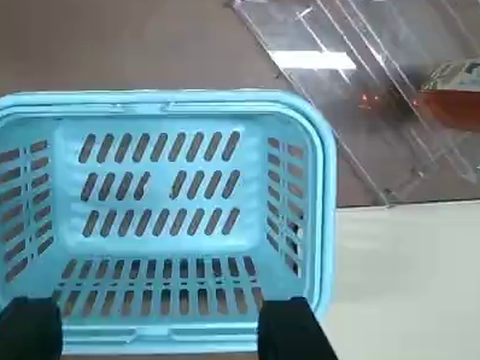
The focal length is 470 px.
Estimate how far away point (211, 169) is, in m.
0.573
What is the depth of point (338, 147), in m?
0.573
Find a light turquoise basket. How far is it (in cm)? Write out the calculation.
Position in the image: (151, 338)
Edge pixels: (146, 90), (148, 354)
Apparent size = √((148 − 146)² + (354 − 90)²) = 264 px
True size ≈ 23.5 cm
Distance = focal length × true size / apparent size = 470 × 23.5 / 264 = 41.8 cm
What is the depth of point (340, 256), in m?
0.593
